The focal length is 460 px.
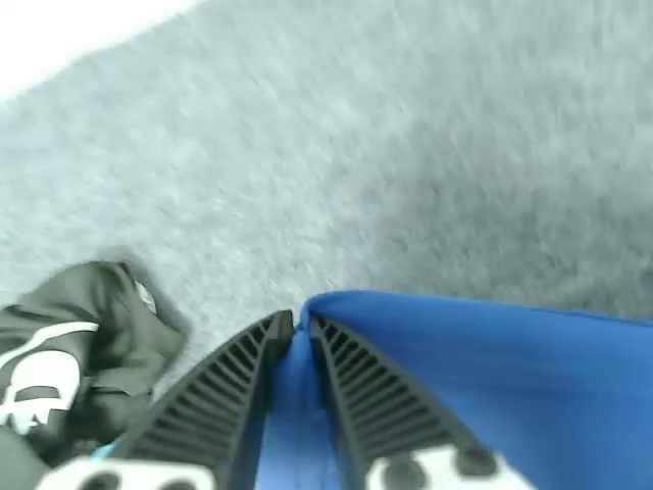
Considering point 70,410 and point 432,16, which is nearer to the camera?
point 70,410

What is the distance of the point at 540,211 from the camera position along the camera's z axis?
0.271 meters

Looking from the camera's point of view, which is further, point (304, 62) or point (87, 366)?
point (304, 62)

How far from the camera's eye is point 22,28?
0.331 meters

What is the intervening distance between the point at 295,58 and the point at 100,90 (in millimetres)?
153

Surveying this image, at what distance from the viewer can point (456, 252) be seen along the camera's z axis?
0.904 ft

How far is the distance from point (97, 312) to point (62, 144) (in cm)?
14.4

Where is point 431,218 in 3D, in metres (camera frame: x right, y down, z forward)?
(0.065, -0.016, 0.283)

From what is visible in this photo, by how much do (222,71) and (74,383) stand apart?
0.743ft

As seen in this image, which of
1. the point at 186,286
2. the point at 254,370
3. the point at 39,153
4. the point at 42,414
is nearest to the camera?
the point at 254,370

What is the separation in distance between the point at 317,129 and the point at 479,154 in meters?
0.105

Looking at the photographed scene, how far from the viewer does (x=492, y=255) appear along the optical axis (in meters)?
0.271

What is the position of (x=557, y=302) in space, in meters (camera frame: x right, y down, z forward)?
(0.130, 0.032, 0.259)

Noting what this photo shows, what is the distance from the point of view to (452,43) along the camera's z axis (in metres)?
0.301

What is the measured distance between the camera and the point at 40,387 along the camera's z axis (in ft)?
0.872

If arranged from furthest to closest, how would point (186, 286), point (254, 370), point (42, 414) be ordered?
1. point (186, 286)
2. point (42, 414)
3. point (254, 370)

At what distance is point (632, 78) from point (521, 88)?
0.062 m

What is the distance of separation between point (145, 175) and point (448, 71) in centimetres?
21.9

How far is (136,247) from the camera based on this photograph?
32.1 cm

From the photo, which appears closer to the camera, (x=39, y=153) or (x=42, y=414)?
(x=42, y=414)

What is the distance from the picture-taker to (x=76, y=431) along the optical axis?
0.273 meters

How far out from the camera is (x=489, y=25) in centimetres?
29.9

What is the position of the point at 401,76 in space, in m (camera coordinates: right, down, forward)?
(0.051, -0.112, 0.305)
